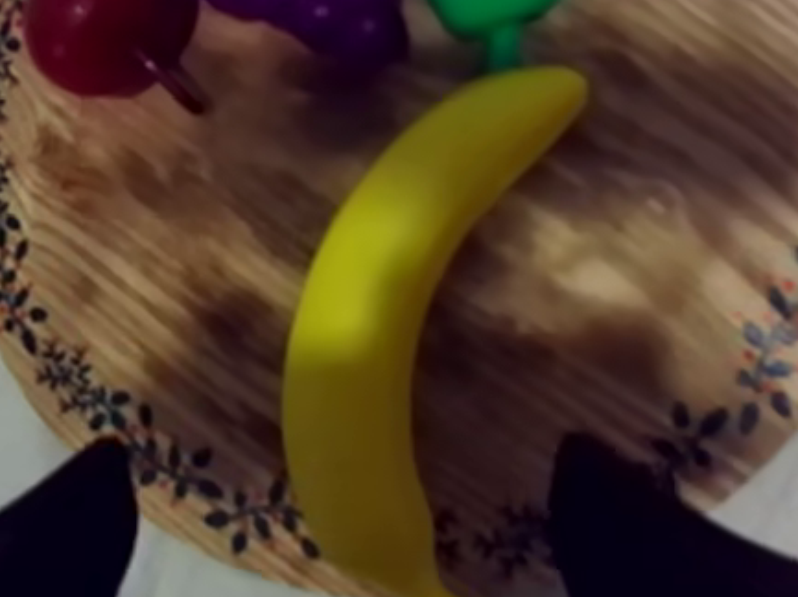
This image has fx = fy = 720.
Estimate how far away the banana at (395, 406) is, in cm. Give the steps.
Real size ≈ 12.4 cm
Edges: (359, 580), (463, 90)
Apparent size = √((463 - 359)² + (580 - 90)²) = 501 px
Depth = focal length × real size / apparent size = 720 × 12.4 / 501 = 17.8 cm
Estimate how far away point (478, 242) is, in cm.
19.0
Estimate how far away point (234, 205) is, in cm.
20.5
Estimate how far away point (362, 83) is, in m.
0.193
